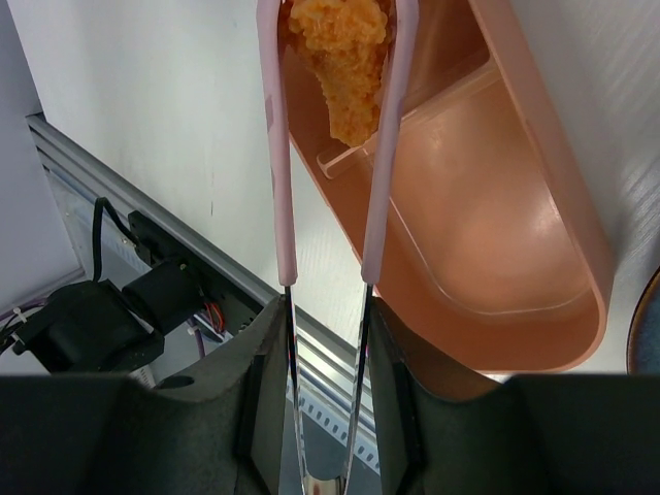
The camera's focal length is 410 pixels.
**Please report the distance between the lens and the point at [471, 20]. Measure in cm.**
16.3 centimetres

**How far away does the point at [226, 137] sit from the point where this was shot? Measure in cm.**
29.2 centimetres

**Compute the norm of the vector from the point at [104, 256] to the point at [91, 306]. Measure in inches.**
11.0 inches

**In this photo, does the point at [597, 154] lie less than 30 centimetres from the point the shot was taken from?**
Yep

